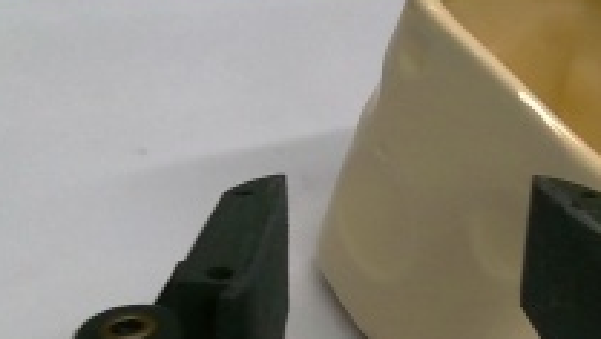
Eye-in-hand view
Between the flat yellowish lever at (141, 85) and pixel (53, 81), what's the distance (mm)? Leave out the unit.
Flat yellowish lever not found.
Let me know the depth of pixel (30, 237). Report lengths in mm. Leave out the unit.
204
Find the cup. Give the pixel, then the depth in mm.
(504, 208), 134 mm
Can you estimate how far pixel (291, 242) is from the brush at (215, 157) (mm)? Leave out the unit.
Can't see any brush.
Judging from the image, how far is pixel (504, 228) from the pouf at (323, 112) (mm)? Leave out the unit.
Not found.
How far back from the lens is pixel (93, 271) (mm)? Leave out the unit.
200
